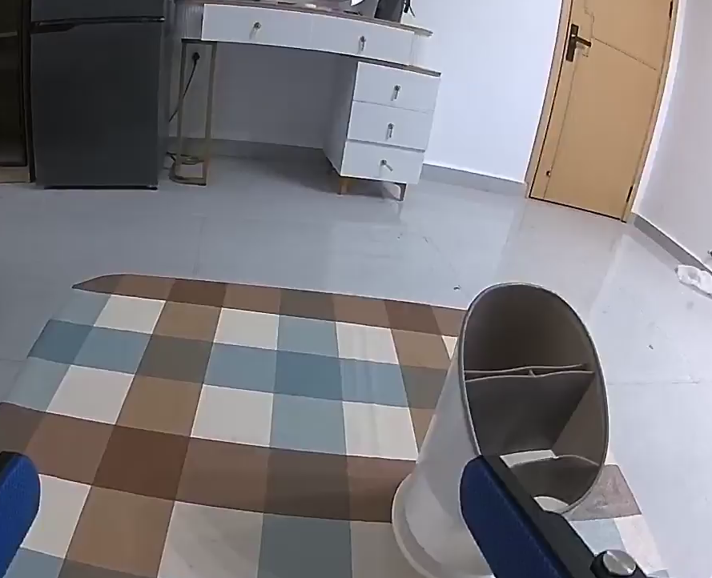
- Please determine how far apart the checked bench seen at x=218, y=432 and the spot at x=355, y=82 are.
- 1.63 m
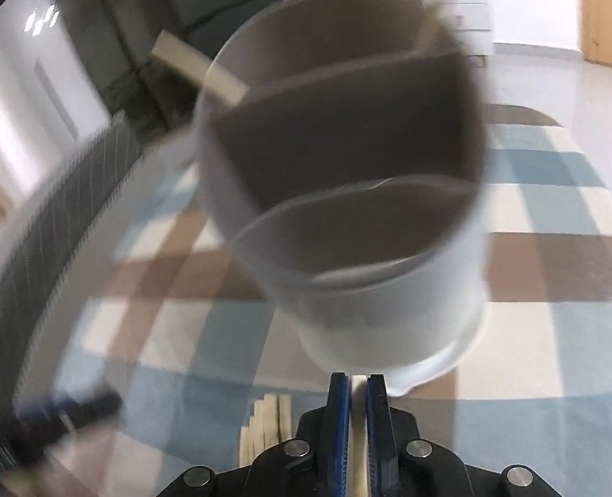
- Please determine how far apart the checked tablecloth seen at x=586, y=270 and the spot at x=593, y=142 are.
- 1.07 m
